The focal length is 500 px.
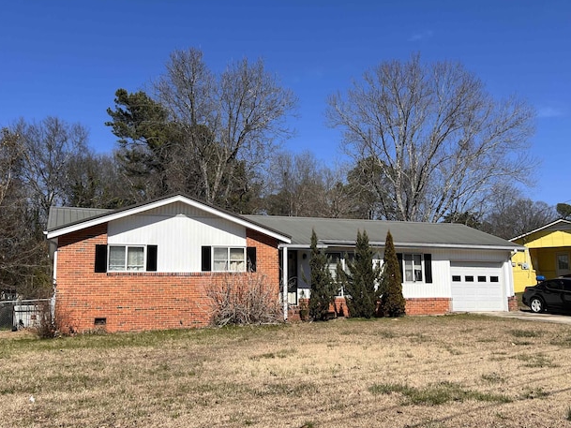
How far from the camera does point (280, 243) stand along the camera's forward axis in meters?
16.5

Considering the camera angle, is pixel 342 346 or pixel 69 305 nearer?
pixel 342 346

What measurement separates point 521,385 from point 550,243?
2399 centimetres

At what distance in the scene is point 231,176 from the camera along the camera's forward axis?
105 feet

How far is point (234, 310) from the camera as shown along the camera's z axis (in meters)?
14.9

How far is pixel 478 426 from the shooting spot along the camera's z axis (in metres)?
5.13

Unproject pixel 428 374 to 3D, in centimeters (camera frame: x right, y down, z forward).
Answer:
(223, 251, 774)

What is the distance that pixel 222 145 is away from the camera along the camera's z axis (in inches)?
1244

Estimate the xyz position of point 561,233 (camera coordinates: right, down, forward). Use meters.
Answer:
(15.32, 1.09, 27.49)

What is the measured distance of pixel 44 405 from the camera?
20.2 ft

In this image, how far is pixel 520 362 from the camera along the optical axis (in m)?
8.62

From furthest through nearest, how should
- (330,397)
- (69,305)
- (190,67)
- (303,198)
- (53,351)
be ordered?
(303,198) > (190,67) > (69,305) > (53,351) > (330,397)

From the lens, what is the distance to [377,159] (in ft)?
115

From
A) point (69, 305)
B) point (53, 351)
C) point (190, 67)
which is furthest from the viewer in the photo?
point (190, 67)

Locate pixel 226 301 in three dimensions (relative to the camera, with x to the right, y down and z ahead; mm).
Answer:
(-1785, 2635, 14979)

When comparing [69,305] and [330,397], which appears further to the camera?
[69,305]

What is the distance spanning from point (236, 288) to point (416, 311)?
7713 millimetres

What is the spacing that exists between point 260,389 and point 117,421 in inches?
82.5

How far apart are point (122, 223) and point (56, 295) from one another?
2694 mm

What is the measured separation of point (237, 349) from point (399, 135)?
87.0ft

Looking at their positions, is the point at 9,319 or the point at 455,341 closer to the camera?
the point at 455,341

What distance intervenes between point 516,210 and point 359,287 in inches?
1822

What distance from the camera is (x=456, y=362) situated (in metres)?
8.69
